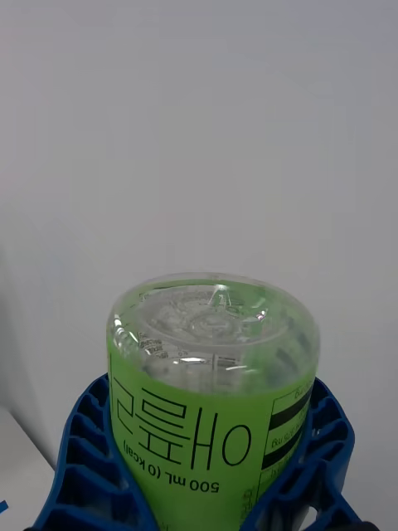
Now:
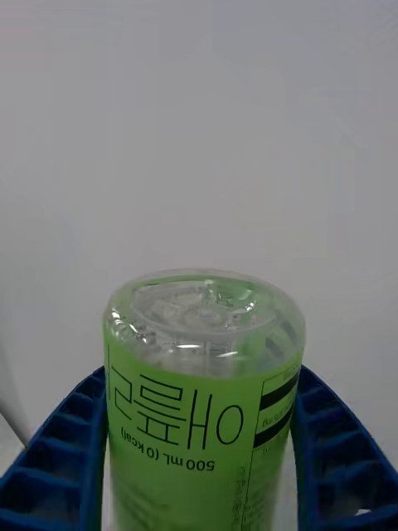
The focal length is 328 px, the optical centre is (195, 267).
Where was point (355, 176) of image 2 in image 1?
[333, 198]
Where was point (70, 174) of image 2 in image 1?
[85, 202]
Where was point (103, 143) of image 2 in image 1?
[114, 175]
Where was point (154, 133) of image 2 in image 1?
[159, 165]
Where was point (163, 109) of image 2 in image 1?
[166, 144]
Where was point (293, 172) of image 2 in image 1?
[280, 197]
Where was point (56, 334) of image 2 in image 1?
[74, 349]
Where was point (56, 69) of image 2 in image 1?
[72, 111]
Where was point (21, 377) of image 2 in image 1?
[40, 392]
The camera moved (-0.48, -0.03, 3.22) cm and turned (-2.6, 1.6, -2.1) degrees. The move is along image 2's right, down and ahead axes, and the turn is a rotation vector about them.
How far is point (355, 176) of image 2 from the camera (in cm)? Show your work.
In image 1: (333, 198)
Lens distortion: small
Corrected for the turn = (333, 198) rotated by (2.6, -1.6, 2.1) degrees = (326, 188)
Disparity in x = 326 - 355 = -29 px
Pixels from centre = 326 - 195 = 131 px
Depth = (focal length × move right - pixels from centre × move ahead) / disparity = (328 × (-0.48) - 131 × 3.22) / (-29) = (-157.44 - 421.82) / (-29) = -579.26 / (-29) = 20.0 cm
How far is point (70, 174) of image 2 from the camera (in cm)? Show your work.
In image 1: (85, 202)
Lens distortion: small
Corrected for the turn = (85, 202) rotated by (2.6, -1.6, 2.1) degrees = (76, 181)
Disparity in y = 181 - 174 = 7 px, too small to triangulate
Estimated depth ≈ 34.6 cm
